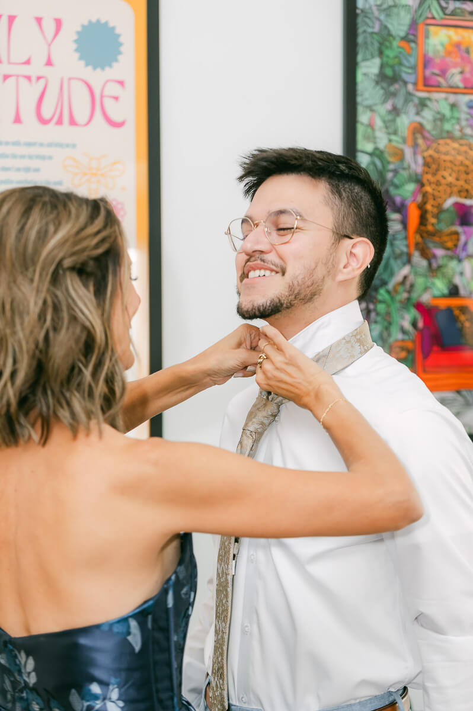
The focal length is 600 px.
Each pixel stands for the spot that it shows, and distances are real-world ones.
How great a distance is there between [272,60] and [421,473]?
1309mm

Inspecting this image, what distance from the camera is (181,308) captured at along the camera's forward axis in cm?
175

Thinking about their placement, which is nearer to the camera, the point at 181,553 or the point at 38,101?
the point at 181,553

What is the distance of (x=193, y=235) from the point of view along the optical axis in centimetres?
174

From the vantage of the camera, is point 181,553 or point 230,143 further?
point 230,143

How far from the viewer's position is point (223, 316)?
1.77m

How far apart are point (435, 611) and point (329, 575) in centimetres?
17

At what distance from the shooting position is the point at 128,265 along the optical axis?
2.94 ft

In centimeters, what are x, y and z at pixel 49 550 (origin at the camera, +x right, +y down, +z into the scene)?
(-25, 26, 80)

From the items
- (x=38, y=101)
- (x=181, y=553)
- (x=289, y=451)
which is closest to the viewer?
(x=181, y=553)

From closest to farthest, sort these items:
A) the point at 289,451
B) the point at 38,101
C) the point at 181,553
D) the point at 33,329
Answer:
the point at 33,329, the point at 181,553, the point at 289,451, the point at 38,101

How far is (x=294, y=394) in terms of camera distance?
1.00 meters

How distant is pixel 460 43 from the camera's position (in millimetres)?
1785

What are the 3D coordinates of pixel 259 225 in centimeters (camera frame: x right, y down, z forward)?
(5, -27, 124)

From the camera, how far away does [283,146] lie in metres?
1.74

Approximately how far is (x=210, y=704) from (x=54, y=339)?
2.47ft

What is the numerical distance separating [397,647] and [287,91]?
147cm

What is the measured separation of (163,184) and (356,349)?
0.86 meters

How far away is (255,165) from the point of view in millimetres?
1305

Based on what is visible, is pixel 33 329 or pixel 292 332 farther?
pixel 292 332

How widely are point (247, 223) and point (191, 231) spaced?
19.1 inches

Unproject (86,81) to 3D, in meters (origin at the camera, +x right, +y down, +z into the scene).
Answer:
(-0.41, -0.75, 1.64)

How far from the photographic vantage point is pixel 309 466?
1083 millimetres
